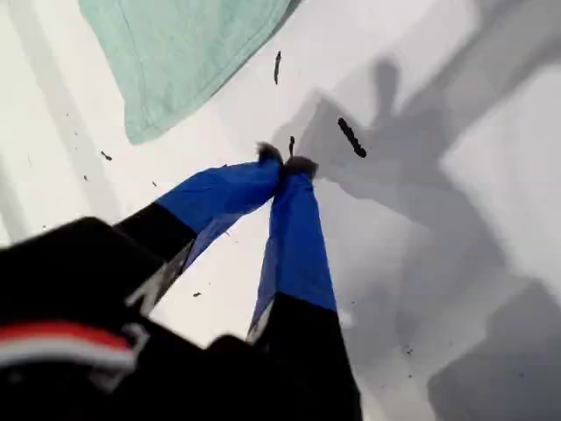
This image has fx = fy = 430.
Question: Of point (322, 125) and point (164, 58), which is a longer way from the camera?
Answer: Point (164, 58).

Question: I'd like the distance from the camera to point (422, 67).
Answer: 0.129m.

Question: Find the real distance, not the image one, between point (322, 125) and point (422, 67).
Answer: 0.041m.

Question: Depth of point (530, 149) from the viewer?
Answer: 0.118m.

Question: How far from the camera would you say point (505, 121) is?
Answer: 0.120m.

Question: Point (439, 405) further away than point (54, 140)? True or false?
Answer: False.

